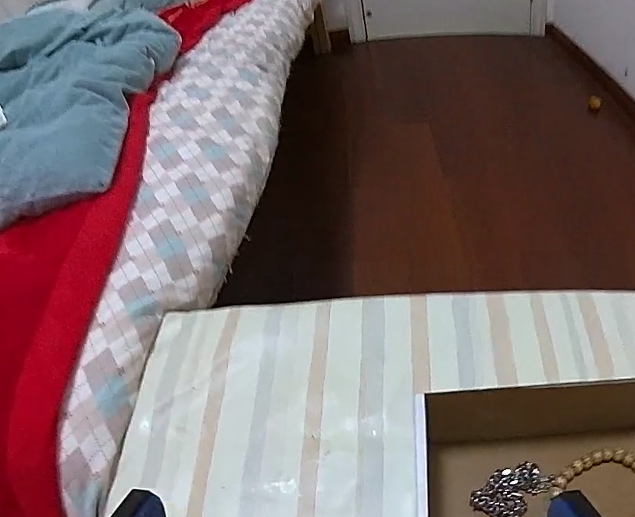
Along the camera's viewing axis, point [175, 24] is 1145 mm out.
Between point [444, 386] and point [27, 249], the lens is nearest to point [444, 386].
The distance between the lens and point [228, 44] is 908 mm.
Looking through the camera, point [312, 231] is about 1181 mm away.
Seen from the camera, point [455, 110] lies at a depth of 1517 mm.
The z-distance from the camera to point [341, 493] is 293 mm.
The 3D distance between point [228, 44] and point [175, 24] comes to 367 mm.
